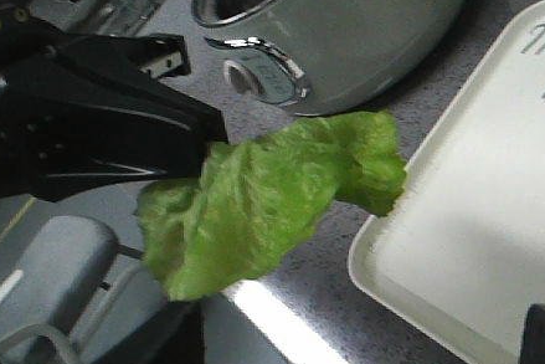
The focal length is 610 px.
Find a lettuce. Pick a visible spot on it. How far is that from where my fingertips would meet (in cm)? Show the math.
Where the fingertips would meet: pixel (364, 348), depth ~ 12.0 cm
Lettuce: pixel (219, 229), depth ~ 20.2 cm
Forward = object depth - fingertip depth = 20.2 - 12.0 = 8.2 cm
Right of the fingertips ~ -4.7 cm
Down from the fingertips ~ -1.9 cm
Straight-line distance = sqrt(forward**2 + right**2 + down**2) = sqrt(8.2**2 + (-4.7)**2 + (-1.9)**2) = 9.6 cm
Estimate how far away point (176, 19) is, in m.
1.020
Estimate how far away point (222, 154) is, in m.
0.215
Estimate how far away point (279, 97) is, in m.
0.527
